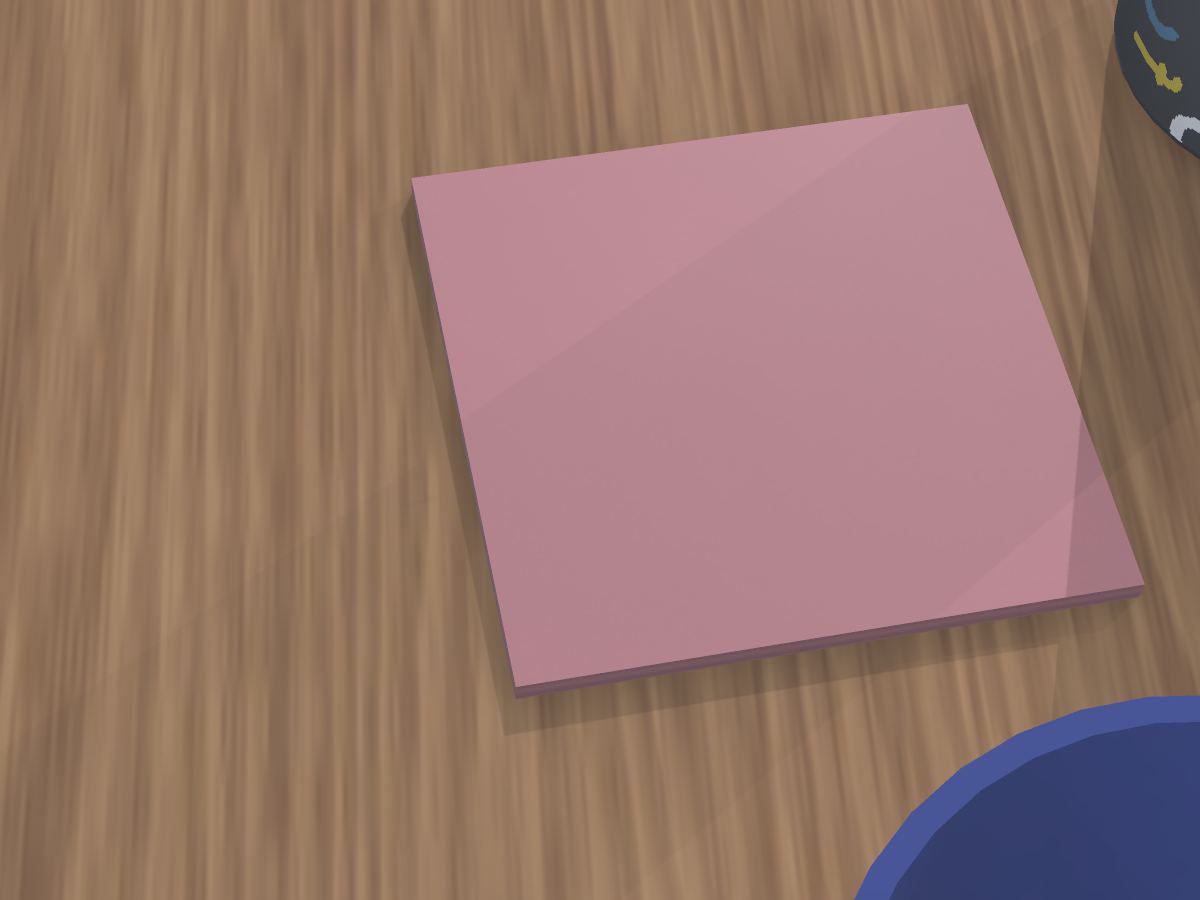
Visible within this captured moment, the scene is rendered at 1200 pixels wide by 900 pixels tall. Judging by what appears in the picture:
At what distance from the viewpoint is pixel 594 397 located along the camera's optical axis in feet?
1.24

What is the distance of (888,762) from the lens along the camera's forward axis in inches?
13.79

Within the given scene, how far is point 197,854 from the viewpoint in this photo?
1.112 feet

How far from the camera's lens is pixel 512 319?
0.39m

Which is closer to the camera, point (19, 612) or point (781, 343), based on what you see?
point (19, 612)

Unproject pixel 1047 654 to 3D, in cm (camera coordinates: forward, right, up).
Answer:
(36.1, 6.6, -3.0)

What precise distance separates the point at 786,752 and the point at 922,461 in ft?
0.17

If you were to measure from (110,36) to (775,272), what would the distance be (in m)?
0.12

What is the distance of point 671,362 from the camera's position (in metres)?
0.38

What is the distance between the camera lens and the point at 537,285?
0.39m

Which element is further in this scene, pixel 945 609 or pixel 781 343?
pixel 781 343

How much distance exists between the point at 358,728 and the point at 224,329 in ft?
0.24

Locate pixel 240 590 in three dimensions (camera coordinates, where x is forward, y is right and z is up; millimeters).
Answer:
(362, -53, -21)

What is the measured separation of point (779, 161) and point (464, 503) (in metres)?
0.08

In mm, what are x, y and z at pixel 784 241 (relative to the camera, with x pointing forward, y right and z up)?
(396, 30, 34)

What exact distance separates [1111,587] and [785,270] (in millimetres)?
73

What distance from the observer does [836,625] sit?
358 mm

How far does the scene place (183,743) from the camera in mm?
348

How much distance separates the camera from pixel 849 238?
39.7 cm

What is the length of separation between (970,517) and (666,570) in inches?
1.85

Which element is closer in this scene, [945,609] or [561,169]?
[945,609]
